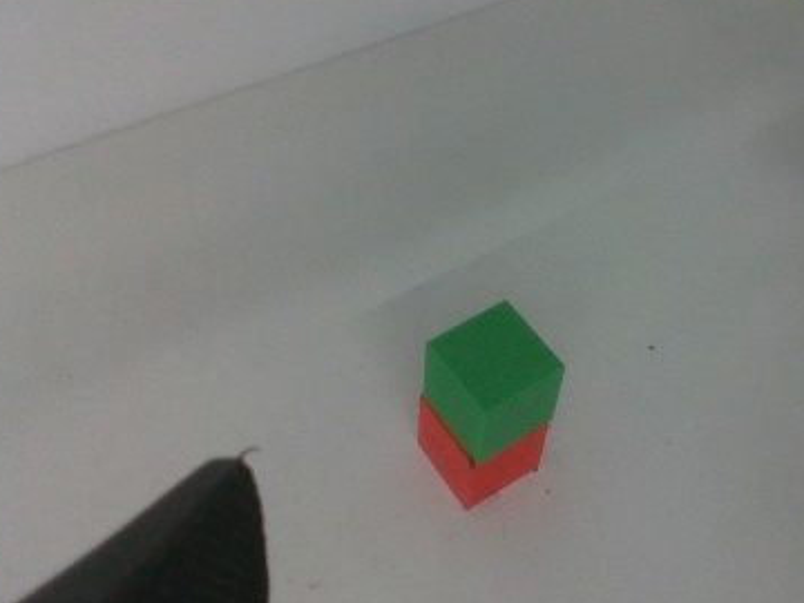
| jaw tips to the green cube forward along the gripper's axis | 33.5 cm |
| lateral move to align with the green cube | left: 2.7 cm |
